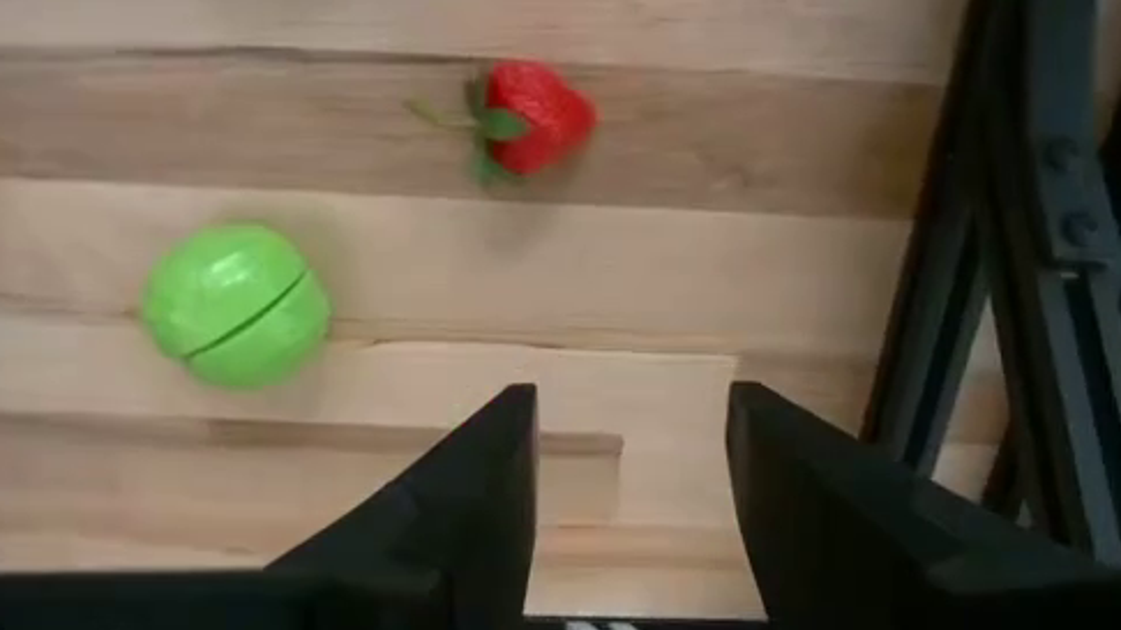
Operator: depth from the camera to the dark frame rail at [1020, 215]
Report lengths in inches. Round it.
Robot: Close to 7 inches.
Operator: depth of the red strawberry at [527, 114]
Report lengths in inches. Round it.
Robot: Close to 8 inches.
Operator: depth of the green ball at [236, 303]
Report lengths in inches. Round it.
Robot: Close to 8 inches.
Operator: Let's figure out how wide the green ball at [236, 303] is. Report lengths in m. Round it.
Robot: roughly 0.05 meters
